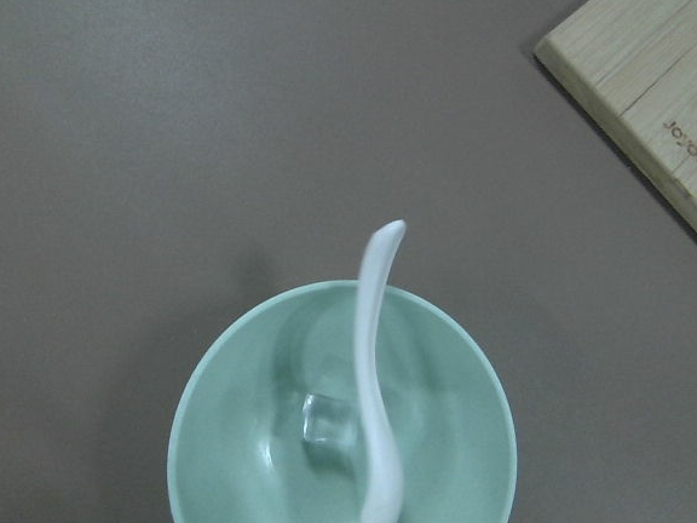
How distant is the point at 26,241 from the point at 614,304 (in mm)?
303

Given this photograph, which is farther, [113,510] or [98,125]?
[98,125]

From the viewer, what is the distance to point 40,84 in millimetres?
277

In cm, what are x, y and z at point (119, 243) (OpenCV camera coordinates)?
(-10.8, -0.8, 26.7)

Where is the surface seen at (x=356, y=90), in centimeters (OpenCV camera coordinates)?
(0.4, -9.4, 31.1)

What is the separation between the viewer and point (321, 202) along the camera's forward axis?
0.292 m

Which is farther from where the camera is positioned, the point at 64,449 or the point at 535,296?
the point at 535,296

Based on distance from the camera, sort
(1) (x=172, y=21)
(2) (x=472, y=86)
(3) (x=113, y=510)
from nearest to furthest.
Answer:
(3) (x=113, y=510), (1) (x=172, y=21), (2) (x=472, y=86)

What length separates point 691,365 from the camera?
31.4 cm

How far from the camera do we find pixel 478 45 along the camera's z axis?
1.099 feet

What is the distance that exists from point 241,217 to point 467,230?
12.1 centimetres

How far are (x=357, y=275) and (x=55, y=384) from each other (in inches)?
5.80

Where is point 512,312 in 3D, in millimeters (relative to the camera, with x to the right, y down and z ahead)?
(88, 27, 300)

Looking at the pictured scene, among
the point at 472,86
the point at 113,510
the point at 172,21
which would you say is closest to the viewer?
the point at 113,510

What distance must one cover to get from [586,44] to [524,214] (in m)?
0.111

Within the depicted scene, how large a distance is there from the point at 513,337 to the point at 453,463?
82 mm

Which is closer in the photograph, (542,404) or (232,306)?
(232,306)

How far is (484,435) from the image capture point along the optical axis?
0.235m

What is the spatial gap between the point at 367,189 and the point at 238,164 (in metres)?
0.068

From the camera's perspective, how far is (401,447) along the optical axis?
26.2cm

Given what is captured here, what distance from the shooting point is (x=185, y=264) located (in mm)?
271

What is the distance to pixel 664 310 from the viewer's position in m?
0.319

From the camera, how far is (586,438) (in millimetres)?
292
